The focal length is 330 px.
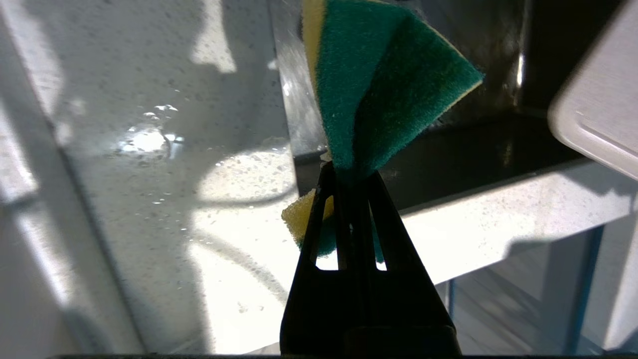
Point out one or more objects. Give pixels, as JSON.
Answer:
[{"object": "sponge", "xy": [379, 85]}, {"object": "board", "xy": [598, 114]}]

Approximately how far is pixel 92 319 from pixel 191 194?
0.103m

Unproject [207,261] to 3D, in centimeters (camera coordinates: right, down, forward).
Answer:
(-9.2, 6.3, 27.0)

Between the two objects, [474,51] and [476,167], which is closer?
[476,167]

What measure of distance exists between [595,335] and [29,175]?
82.7 centimetres

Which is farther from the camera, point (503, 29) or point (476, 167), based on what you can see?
point (503, 29)

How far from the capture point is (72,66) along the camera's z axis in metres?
0.201

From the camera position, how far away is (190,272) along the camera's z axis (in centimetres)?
26.9

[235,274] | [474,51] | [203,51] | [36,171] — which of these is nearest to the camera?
[36,171]

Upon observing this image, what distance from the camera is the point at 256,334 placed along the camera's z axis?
0.310 m

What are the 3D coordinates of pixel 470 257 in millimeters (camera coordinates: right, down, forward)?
(177, 83, 372)

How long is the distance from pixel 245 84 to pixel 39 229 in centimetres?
15.5

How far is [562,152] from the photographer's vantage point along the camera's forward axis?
1.370 ft

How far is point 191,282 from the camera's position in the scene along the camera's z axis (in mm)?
272

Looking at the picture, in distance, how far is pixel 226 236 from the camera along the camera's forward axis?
26.9cm

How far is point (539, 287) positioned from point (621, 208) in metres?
0.300

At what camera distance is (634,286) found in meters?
0.536

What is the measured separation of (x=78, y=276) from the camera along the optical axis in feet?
0.661
